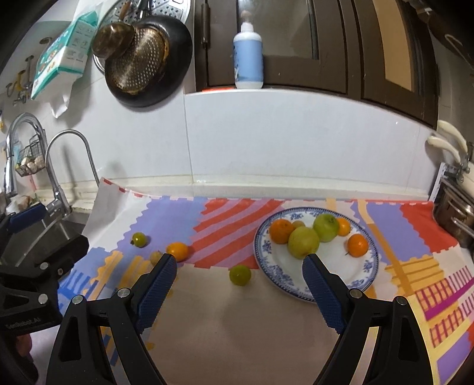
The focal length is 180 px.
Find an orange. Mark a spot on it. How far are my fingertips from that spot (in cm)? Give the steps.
Where the fingertips would meet: at (241, 254), depth ~ 12.9 cm
Orange: at (282, 227), depth ~ 28.4 cm
Forward = object depth - fingertip depth = 28.4 - 12.9 = 15.5 cm
Right of the fingertips ~ 6.7 cm
Down from the fingertips ~ 0.2 cm
Straight-line distance = sqrt(forward**2 + right**2 + down**2) = sqrt(15.5**2 + 6.7**2 + 0.2**2) = 16.9 cm
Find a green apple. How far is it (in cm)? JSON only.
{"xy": [325, 225], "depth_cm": 27.5}
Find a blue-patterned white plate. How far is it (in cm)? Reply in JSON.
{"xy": [358, 273], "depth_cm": 22.1}
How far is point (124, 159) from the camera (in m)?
0.405
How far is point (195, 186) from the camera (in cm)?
41.2
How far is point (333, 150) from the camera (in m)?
0.346
